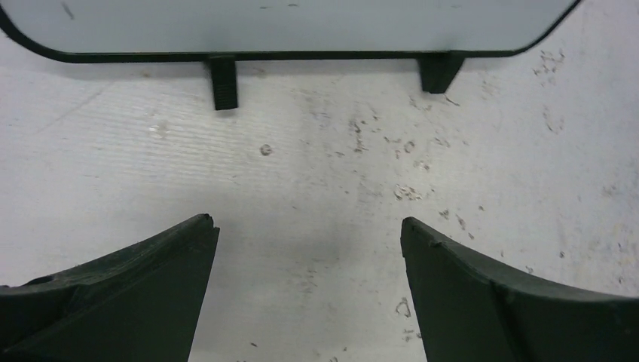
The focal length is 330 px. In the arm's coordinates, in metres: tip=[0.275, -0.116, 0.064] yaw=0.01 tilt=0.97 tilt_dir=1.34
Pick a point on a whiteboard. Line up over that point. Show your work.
Whiteboard: pixel (172, 26)
Where the gripper would land: (282, 216)
Gap right in the image ≈ -0.061 m
Gap up in the image ≈ 0.089 m
Image right, in the arm's axes = (cos(yaw), sin(yaw)) = (cos(0.01), sin(0.01)) = (1.000, 0.010)
Image up, in the arm's axes = (-sin(yaw), cos(yaw)) = (-0.010, 1.000)
Move = gap right × image right + gap up × image up = -0.061 × (1.000, 0.010) + 0.089 × (-0.010, 1.000) = (-0.062, 0.088) m
Target = tip + move = (0.275, -0.116) + (-0.062, 0.088) = (0.213, -0.028) m
Distance to move = √((-0.062)² + 0.088²) = 0.108 m
Already lined up (within 0.02 m)? 0.108 ≥ 0.02, so no
